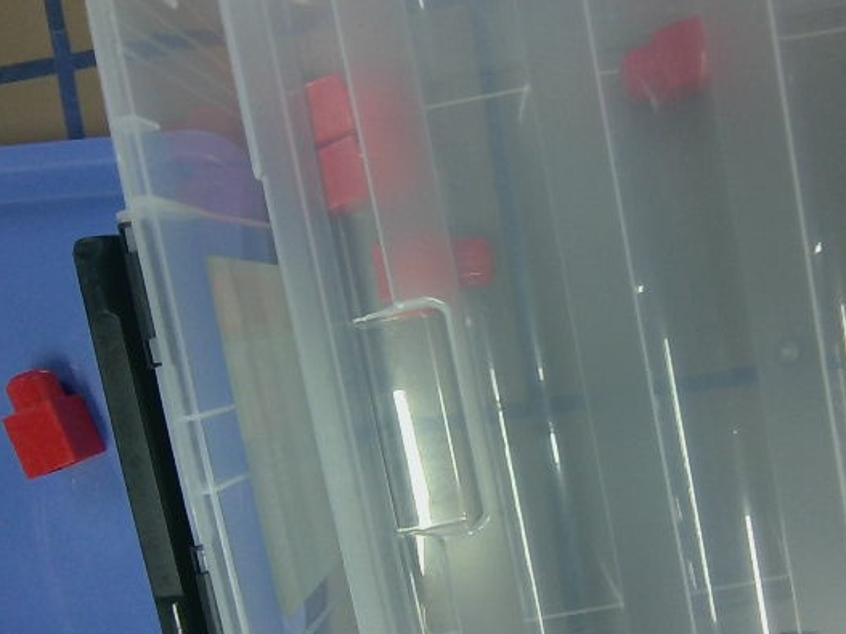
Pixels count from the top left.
Q1. In the real world, how long is the red block near (53, 432)? Give it in centimetres. No need to be exact. Number only.
A1. 6

Q2. What's the z-distance of the red block near (53, 432) from the camera? Give it in centimetres. No need to be exact. Number only.
A2. 41

